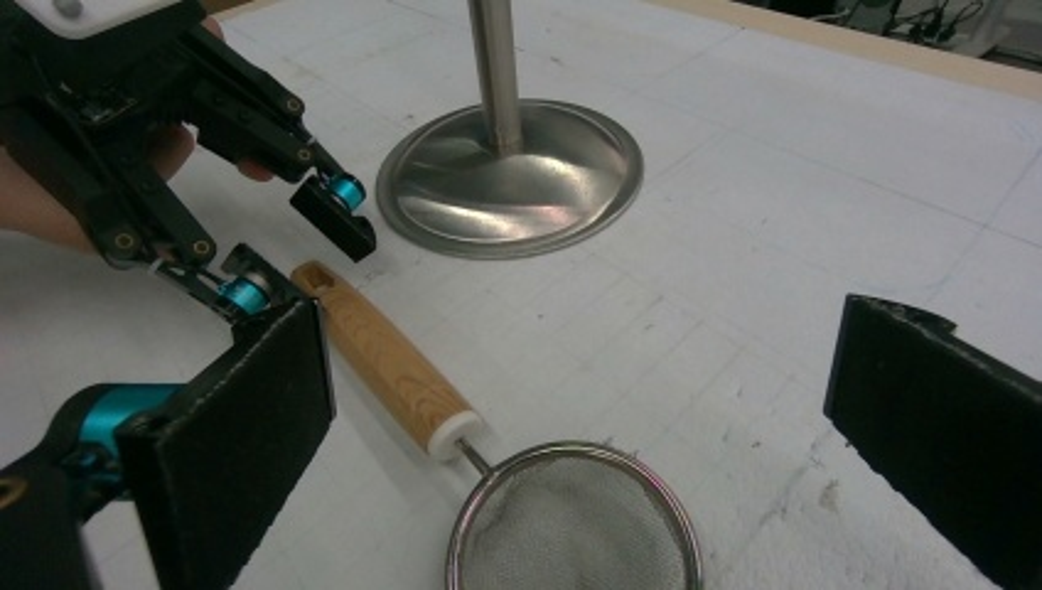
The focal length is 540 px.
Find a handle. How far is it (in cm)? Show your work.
Location: (423, 404)
Opposite edges: (362, 375), (403, 336)
Apparent size = sqrt((403 - 362)^2 + (375 - 336)^2) = 57 px
Real size ≈ 2.0 cm
Distance from the camera = focal length * real size / apparent size = 540 * 2.0 / 57 = 18.9 cm
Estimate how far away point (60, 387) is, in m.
0.220
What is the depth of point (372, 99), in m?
0.373
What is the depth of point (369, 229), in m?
0.235
